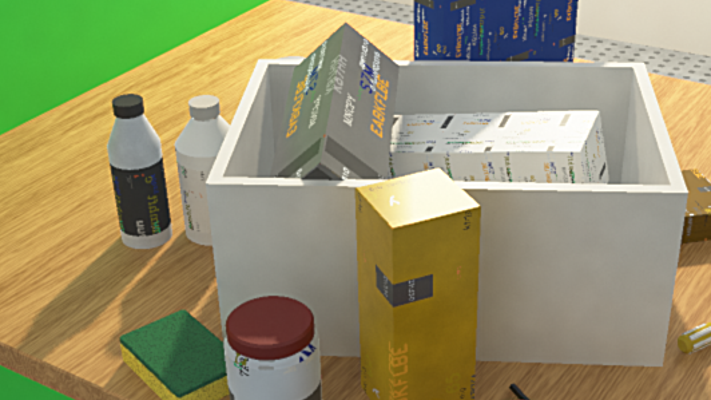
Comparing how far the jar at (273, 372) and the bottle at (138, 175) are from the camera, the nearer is the jar.
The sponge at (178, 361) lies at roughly 0.921m from the camera.
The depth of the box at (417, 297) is 0.818m.
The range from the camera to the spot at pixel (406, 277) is 0.805m.
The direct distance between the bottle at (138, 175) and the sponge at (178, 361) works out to 0.240m.
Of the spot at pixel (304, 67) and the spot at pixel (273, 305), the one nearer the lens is the spot at pixel (273, 305).
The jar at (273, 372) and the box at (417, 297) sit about 0.121m from each other.
